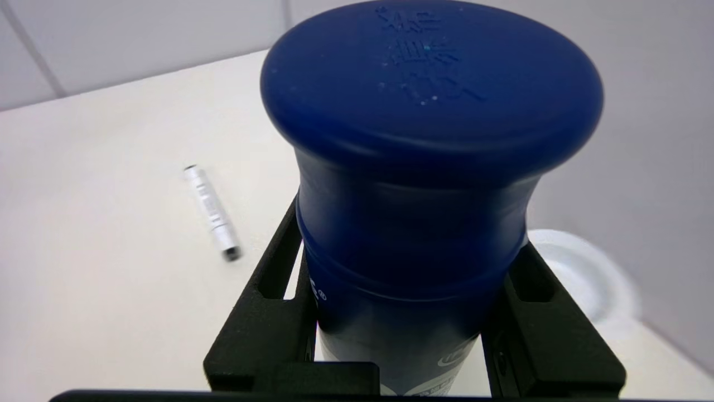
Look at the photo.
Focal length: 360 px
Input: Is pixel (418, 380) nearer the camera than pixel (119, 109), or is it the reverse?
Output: pixel (418, 380)
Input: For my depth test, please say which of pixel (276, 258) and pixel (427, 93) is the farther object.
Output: pixel (276, 258)
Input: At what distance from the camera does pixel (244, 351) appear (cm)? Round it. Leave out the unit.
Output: 7
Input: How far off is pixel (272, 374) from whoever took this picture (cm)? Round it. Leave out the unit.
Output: 7
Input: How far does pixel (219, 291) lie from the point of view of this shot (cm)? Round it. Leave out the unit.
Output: 32
